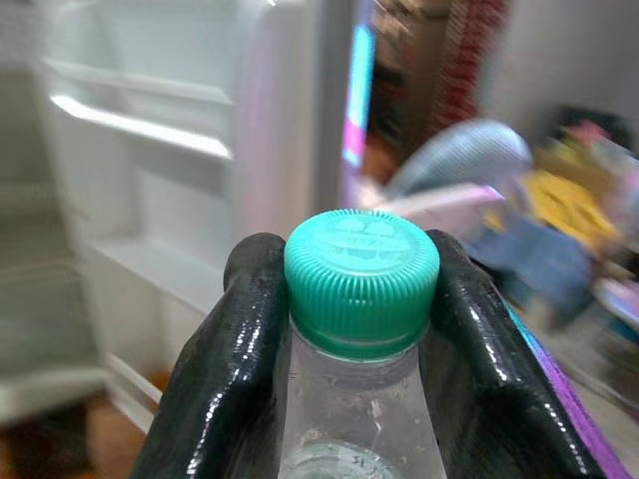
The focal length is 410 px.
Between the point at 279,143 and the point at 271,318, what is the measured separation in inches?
11.78

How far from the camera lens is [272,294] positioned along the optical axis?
7.1 cm

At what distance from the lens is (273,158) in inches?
13.79

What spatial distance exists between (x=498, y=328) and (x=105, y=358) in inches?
32.98

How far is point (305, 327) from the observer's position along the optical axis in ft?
0.252

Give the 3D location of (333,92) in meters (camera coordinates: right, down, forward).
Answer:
(0.012, -0.127, 0.353)

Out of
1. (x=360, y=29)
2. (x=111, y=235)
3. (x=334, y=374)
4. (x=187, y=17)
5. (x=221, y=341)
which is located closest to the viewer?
(x=221, y=341)

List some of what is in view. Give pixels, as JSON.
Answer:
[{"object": "green-capped water bottle", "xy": [359, 300]}]

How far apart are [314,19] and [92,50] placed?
334mm

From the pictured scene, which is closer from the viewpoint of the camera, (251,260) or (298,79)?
(251,260)

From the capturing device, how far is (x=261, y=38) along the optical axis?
305mm

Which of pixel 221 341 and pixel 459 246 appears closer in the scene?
pixel 221 341

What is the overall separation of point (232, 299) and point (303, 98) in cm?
31.2

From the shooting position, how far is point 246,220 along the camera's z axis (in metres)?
0.354

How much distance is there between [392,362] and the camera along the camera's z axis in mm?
80

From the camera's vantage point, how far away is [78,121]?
516 millimetres

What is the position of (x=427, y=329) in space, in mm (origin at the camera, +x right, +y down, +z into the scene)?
(22, 19, 81)

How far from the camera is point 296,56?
1.092ft
